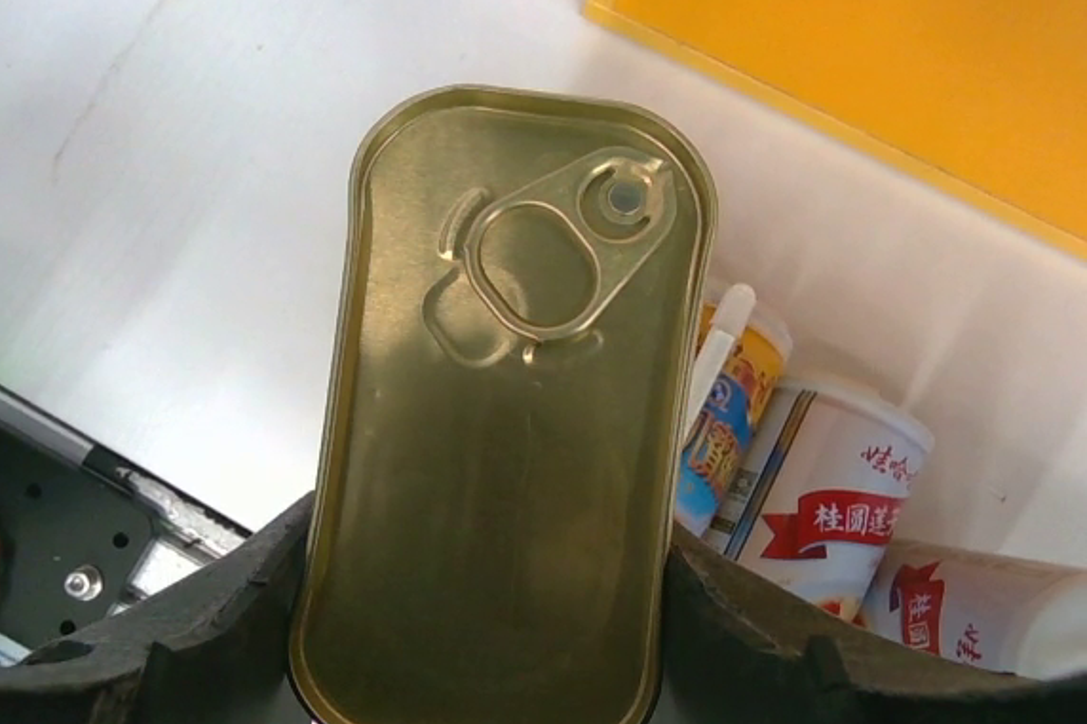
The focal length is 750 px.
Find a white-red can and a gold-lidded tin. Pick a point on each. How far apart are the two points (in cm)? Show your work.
White-red can: at (818, 493), depth: about 26.2 cm
Gold-lidded tin: at (476, 620), depth: about 10.9 cm
Offset across the image: about 12.0 cm
Depth offset = 26.2 - 10.9 = 15.3 cm
Total distance = sqrt(offset across the image^2 + depth offset^2) = sqrt(12.0^2 + 15.3^2) = 19.4 cm
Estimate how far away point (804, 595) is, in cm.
25.8
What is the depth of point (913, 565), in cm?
27.3
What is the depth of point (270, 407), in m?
0.31
